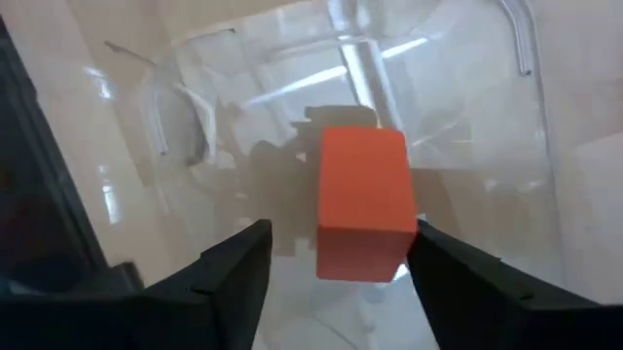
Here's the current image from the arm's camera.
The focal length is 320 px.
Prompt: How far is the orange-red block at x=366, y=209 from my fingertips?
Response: ~20 millimetres

